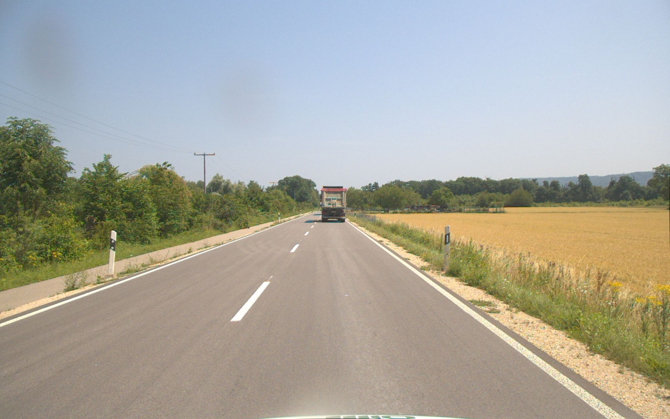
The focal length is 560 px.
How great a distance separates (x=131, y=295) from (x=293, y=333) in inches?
195

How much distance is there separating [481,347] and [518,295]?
3.85 metres

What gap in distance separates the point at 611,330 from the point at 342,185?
195 ft

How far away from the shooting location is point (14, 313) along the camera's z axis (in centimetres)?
1001

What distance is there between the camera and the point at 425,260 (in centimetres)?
1764

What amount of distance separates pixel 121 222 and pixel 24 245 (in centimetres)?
850

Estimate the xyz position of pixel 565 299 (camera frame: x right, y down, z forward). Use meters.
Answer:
(4.01, 1.59, 10.02)

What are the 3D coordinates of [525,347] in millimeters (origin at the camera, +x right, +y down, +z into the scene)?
(2072, 1515, 6313)

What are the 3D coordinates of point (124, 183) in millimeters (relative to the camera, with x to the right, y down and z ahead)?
(-10878, -1062, 28304)

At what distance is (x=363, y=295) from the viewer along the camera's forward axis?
996 cm

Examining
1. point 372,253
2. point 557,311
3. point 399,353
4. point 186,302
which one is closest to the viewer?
point 399,353

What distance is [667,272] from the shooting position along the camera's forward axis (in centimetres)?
1806

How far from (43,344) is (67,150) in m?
22.9

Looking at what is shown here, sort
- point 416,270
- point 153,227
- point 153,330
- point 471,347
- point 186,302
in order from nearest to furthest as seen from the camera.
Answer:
point 471,347, point 153,330, point 186,302, point 416,270, point 153,227

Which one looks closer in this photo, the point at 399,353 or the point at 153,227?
the point at 399,353

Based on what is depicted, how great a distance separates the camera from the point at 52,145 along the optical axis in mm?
26523

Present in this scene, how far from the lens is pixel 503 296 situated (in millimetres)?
10458

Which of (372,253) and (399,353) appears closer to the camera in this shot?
(399,353)

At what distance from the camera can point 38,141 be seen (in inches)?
1036

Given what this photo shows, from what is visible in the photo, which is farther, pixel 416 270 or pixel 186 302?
pixel 416 270

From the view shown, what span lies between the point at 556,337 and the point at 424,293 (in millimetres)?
3394

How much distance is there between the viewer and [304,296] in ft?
32.1

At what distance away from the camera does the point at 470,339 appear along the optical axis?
679cm
